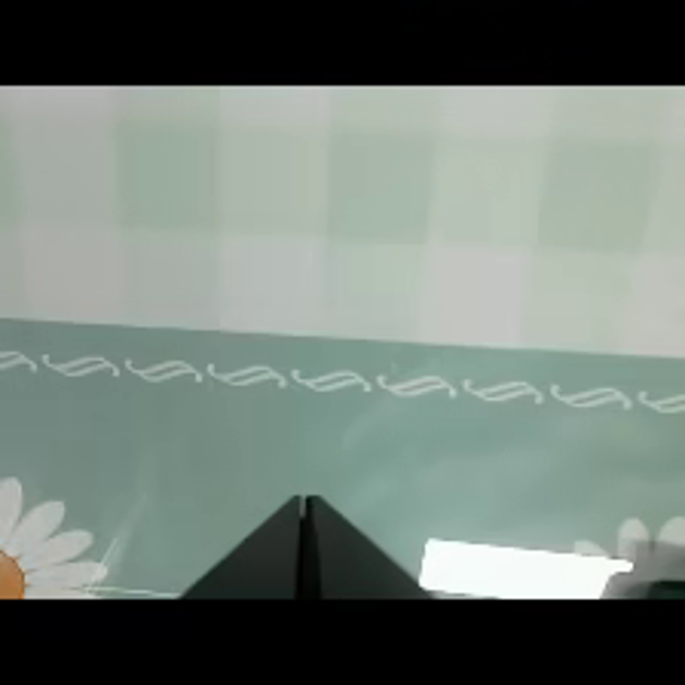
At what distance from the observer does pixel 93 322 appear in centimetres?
30.0

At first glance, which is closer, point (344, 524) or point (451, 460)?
point (344, 524)

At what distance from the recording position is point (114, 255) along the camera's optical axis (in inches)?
11.34

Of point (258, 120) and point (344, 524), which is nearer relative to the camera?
point (344, 524)

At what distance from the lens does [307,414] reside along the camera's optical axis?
1.024 feet

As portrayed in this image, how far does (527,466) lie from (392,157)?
15.2 centimetres

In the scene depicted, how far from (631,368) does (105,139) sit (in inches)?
9.25

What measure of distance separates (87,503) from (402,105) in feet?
0.744

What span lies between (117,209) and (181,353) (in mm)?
65

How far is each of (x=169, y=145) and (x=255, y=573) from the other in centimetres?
18.9

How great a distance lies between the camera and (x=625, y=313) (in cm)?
28.9

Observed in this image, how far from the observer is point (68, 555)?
0.350 m

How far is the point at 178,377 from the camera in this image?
1.011ft

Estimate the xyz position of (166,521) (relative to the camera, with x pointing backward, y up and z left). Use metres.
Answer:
(-0.340, -0.068, 0.063)

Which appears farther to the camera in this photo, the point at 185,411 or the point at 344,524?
the point at 185,411

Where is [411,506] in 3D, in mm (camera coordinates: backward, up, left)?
(-332, -59, -54)

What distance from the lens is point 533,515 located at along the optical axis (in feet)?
1.090

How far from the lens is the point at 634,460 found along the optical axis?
0.316 m

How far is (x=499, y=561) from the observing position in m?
0.343

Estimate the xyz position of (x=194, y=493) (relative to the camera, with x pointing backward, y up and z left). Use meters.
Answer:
(-0.333, -0.054, 0.049)
